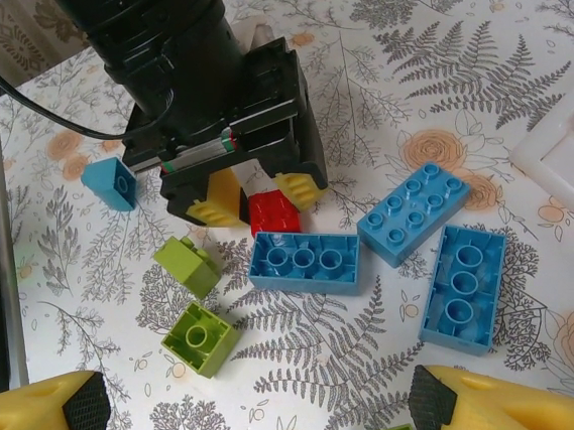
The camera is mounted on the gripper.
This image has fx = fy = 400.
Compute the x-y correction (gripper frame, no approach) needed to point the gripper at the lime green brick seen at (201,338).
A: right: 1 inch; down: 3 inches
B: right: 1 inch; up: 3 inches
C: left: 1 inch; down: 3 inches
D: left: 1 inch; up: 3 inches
C: left: 1 inch; down: 3 inches
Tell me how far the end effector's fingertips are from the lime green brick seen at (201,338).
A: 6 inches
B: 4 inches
A: 6 inches
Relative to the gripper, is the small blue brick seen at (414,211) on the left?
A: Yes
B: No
B: No
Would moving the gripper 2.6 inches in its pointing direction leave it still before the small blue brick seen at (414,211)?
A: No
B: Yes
B: Yes
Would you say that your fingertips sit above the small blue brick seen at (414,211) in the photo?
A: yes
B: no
B: no
